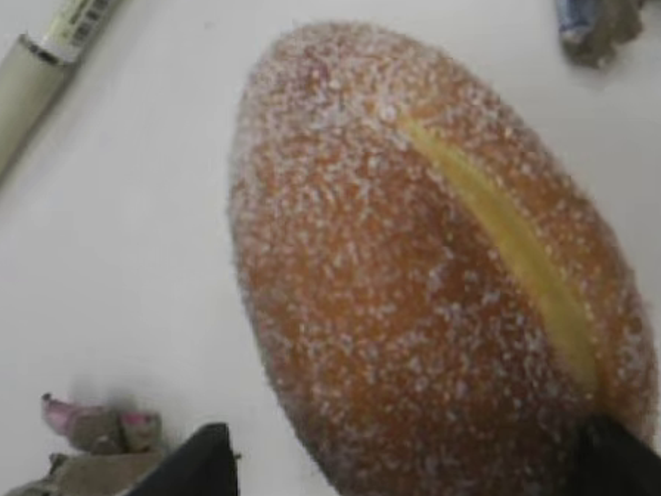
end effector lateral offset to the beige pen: 3 inches left
